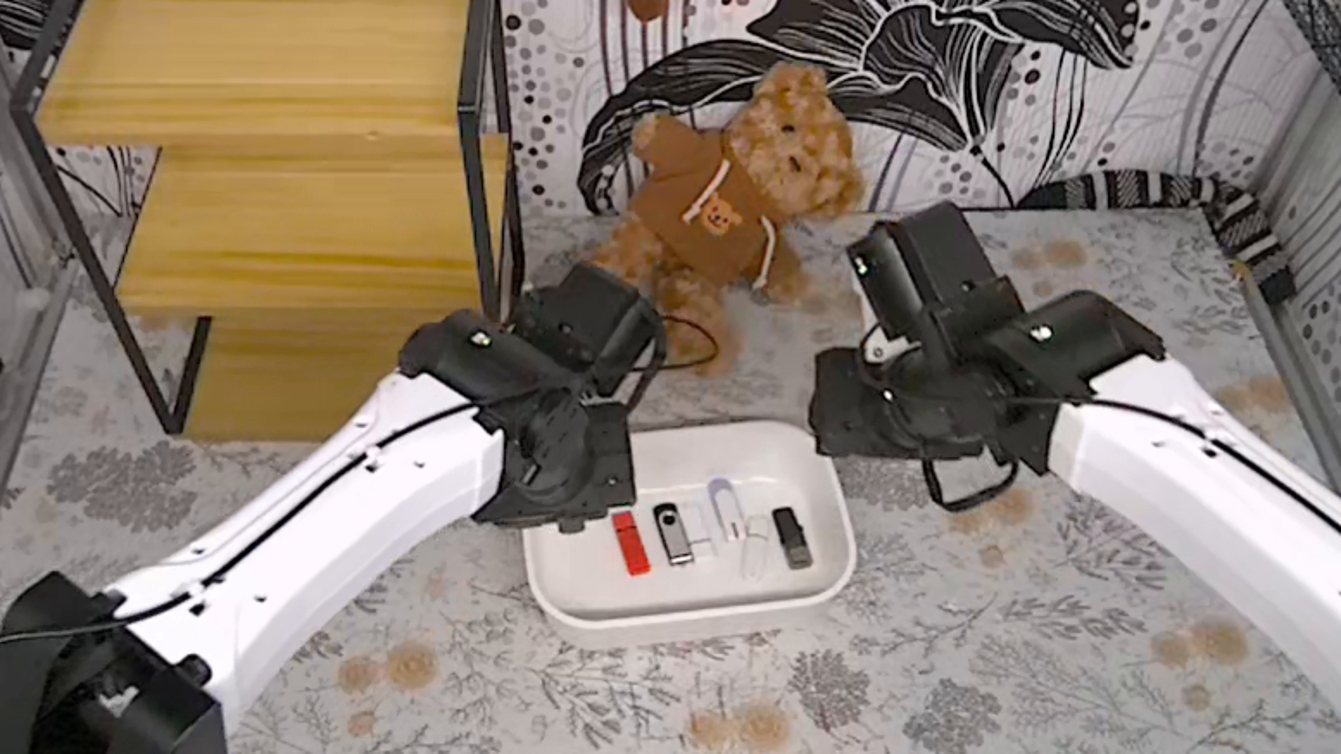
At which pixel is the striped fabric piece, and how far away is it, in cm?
(1238, 211), 123.1 cm
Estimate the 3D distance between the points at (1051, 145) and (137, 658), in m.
1.014
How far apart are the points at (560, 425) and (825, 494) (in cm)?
41.6
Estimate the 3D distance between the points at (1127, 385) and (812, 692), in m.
0.437
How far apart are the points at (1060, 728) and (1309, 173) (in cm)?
62.2
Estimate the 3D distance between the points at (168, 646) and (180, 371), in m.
0.689
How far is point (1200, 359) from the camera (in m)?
1.132
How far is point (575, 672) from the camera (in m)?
0.943
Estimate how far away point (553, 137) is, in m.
1.204
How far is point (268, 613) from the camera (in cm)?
49.0
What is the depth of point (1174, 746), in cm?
90.2
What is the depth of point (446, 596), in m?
0.982
